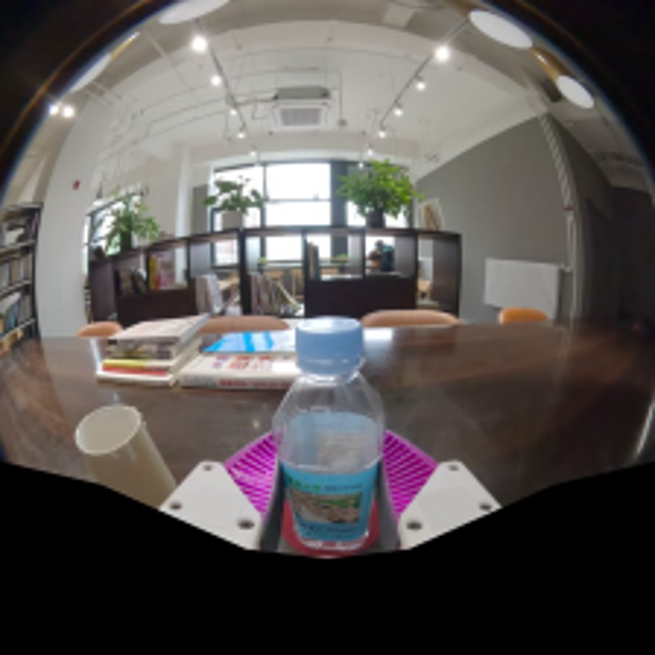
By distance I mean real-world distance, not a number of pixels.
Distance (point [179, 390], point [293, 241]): 570 cm
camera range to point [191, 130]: 345 cm
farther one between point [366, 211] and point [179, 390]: point [366, 211]
